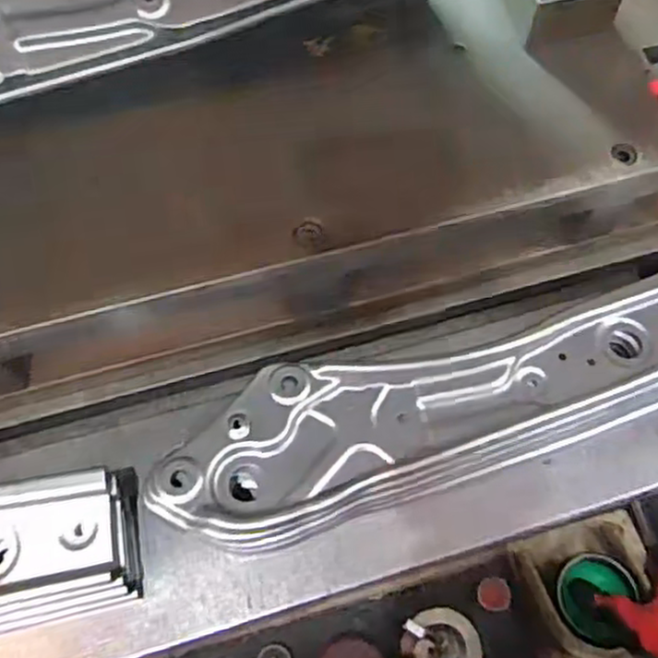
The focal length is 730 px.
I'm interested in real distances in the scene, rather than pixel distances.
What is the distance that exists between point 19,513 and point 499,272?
41.0 cm

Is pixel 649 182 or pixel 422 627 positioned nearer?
pixel 649 182

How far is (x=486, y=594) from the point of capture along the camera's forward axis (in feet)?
2.18

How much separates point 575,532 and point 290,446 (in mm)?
340

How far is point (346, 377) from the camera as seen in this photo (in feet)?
1.76

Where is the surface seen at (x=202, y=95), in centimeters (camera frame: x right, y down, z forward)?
(-9.3, -17.5, 53.9)

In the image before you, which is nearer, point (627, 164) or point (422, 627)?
point (627, 164)

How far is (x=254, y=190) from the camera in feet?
1.77

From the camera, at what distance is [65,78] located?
497mm

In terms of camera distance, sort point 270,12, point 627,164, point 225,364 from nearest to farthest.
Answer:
point 270,12 < point 627,164 < point 225,364

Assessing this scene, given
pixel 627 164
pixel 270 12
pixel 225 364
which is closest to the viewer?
pixel 270 12

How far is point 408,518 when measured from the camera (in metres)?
0.55

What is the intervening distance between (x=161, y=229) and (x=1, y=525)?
0.758 ft

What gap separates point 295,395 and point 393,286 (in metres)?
0.12

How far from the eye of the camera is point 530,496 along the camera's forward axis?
572 millimetres

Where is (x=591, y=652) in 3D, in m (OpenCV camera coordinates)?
(0.231, 0.282, 0.638)

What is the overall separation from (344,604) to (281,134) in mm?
420

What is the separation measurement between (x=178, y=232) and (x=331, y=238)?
0.11m

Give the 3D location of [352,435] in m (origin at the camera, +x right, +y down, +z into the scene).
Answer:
(0.018, 0.074, 0.520)

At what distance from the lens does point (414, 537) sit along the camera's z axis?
21.72 inches

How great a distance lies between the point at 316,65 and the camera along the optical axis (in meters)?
0.54

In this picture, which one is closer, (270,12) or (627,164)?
(270,12)

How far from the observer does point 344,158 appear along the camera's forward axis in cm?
53.5
